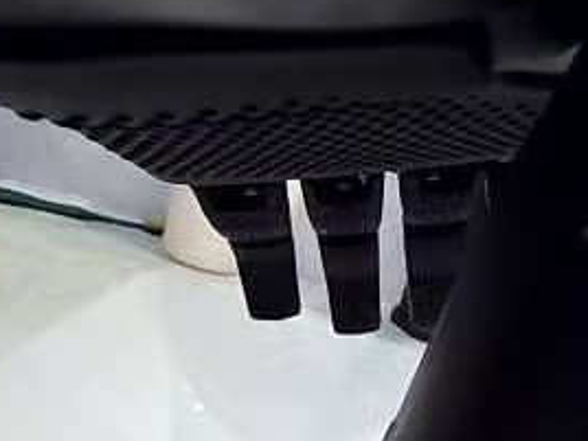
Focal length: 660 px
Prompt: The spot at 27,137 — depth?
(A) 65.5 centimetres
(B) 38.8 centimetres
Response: (A) 65.5 centimetres

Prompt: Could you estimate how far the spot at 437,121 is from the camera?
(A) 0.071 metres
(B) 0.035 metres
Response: (A) 0.071 metres

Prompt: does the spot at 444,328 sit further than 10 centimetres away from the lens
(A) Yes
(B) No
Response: (B) No

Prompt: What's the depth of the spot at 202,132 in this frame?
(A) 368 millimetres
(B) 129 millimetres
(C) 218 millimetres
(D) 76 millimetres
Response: (D) 76 millimetres

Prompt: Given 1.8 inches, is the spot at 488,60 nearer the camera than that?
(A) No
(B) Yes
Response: (A) No

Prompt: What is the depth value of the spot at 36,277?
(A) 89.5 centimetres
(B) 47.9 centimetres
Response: (B) 47.9 centimetres

